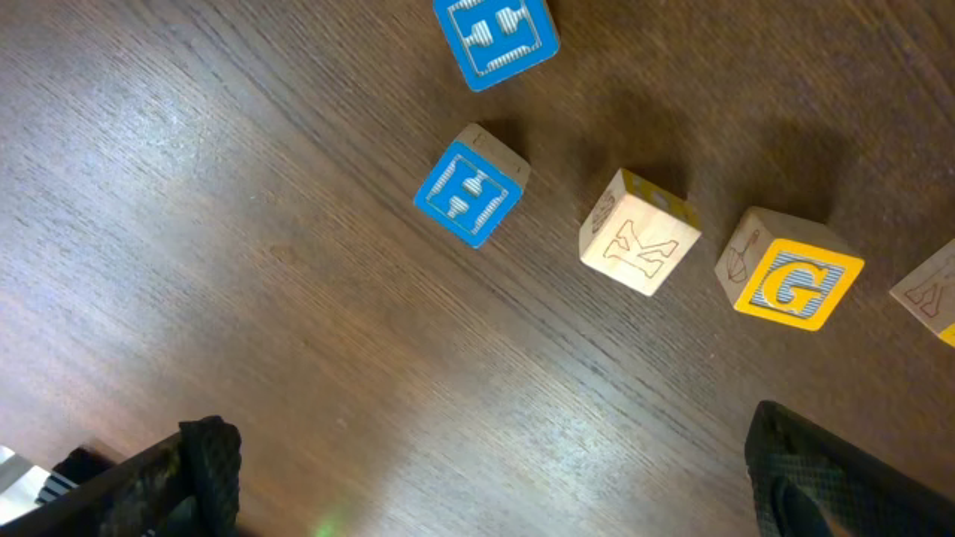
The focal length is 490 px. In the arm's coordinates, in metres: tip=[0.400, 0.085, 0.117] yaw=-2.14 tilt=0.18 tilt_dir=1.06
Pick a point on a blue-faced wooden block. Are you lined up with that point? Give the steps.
Blue-faced wooden block: pixel (472, 191)
Spot straight below the gripper: (532, 218)
Gap right in the image ≈ -0.019 m
Gap up in the image ≈ 0.021 m
Image right, in the arm's axes = (cos(yaw), sin(yaw)) = (cos(-2.14), sin(-2.14)) = (-0.539, -0.842)
Image up, in the arm's axes = (-sin(yaw), cos(yaw)) = (0.842, -0.539)
Move = gap right × image right + gap up × image up = -0.019 × (-0.539, -0.842) + 0.021 × (0.842, -0.539) = (0.028, 0.005) m
Target = tip + move = (0.400, 0.085) + (0.028, 0.005) = (0.428, 0.090) m
Length of the move = √(0.028² + 0.005²) = 0.028 m
Lined up (within 0.02 m)? 0.028 ≥ 0.02, so no
